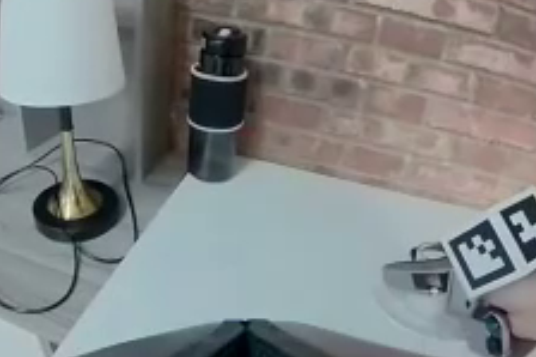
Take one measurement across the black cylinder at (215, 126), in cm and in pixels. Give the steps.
Actual span ≈ 25.1 cm
Edges: (211, 181), (223, 28)
Apparent span = √((223 - 211)² + (181 - 28)²) = 153 px
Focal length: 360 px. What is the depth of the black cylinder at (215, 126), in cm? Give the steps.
Distance = focal length × actual span / apparent span = 360 × 25.1 / 153 = 59.1 cm
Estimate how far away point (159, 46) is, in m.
0.586
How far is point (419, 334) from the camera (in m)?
0.383
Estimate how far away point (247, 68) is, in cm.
63.9
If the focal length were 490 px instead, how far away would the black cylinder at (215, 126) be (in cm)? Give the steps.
Distance = focal length × actual span / apparent span = 490 × 25.1 / 153 = 80.4 cm
